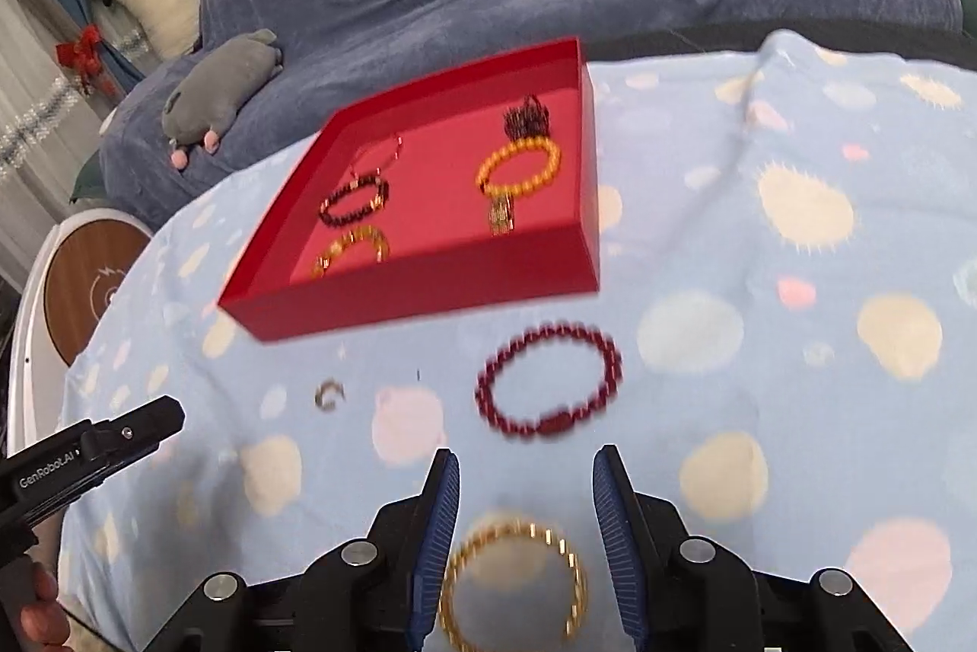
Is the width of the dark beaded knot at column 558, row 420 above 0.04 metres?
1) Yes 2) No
1) Yes
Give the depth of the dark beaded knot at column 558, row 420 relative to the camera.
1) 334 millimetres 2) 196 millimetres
2) 196 millimetres
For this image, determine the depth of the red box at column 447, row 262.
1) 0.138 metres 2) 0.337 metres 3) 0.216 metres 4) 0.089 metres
3) 0.216 metres
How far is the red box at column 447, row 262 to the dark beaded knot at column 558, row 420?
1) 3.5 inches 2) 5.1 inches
1) 3.5 inches
